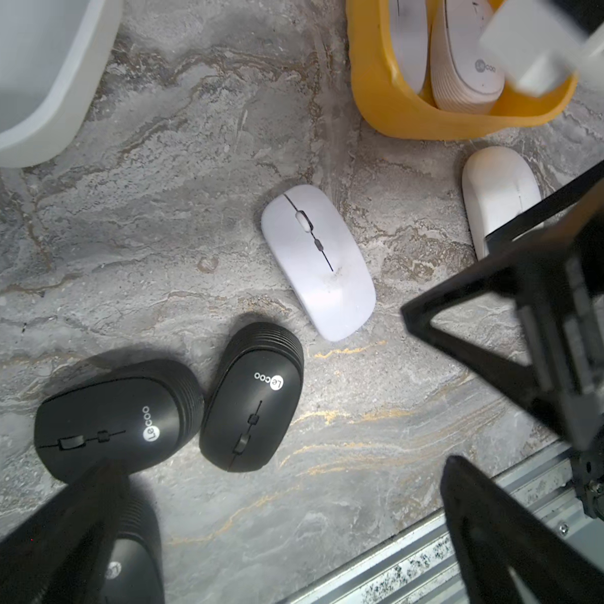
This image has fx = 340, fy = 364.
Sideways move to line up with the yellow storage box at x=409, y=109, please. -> To be in line with the yellow storage box at x=409, y=109, the fingertips should slide 8.0cm right.
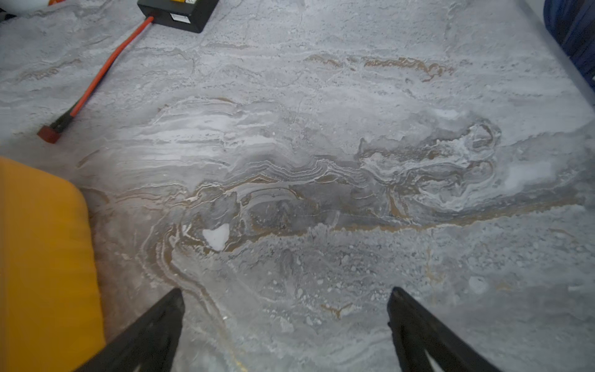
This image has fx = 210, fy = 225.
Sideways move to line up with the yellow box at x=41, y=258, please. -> To be in line with the yellow box at x=41, y=258, the fingertips should slide 15.2cm left.
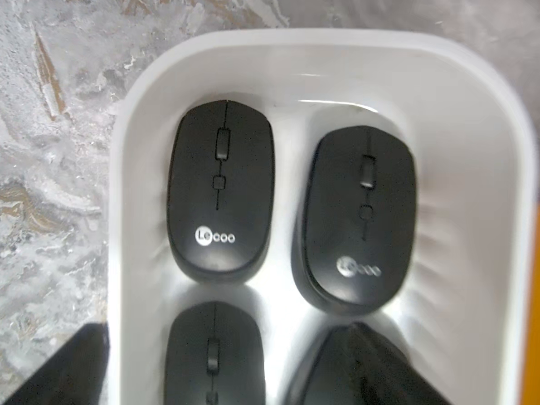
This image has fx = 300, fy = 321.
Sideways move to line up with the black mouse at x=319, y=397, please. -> To be in line with the black mouse at x=319, y=397, the fingertips should slide 5.1cm right.
